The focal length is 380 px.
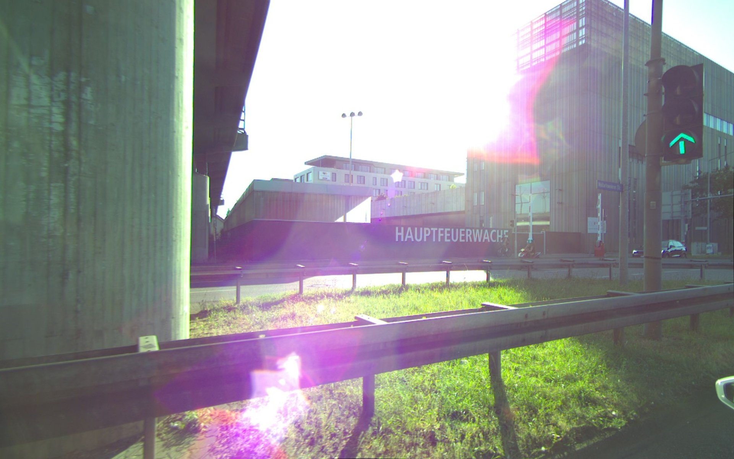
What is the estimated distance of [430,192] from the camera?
6233 centimetres

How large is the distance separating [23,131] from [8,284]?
0.85 meters

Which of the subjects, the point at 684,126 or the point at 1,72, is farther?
the point at 684,126

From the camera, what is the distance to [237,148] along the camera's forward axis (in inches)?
882

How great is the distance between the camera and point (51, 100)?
224 centimetres

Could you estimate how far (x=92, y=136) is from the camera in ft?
7.64

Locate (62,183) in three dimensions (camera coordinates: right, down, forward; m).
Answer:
(-1.85, -0.28, 2.27)

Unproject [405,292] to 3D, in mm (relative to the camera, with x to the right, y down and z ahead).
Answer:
(772, 1242, 8104)

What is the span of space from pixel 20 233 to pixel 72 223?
9.8 inches

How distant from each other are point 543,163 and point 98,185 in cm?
4776

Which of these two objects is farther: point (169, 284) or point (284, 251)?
point (284, 251)

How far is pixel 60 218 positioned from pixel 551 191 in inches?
1846

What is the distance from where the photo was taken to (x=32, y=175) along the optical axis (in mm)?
2204

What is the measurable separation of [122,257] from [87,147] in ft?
2.25

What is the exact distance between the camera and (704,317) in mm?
5835

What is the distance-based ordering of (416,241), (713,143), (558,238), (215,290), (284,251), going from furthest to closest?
(713,143), (558,238), (416,241), (284,251), (215,290)

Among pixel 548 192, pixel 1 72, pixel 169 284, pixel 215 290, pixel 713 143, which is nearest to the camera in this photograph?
pixel 1 72

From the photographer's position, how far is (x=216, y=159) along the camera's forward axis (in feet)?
80.9

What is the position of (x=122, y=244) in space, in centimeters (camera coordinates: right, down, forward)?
(-161, 8, 246)

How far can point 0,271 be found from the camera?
2138 mm

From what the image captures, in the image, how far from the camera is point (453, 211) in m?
60.8

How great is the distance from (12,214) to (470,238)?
31418 mm

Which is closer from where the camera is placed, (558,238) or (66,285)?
(66,285)
